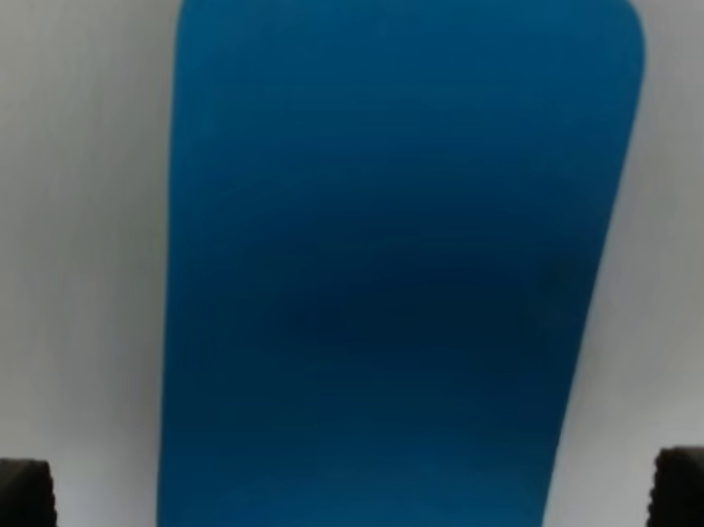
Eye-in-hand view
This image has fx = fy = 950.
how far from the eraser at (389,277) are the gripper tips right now 2.7 centimeters
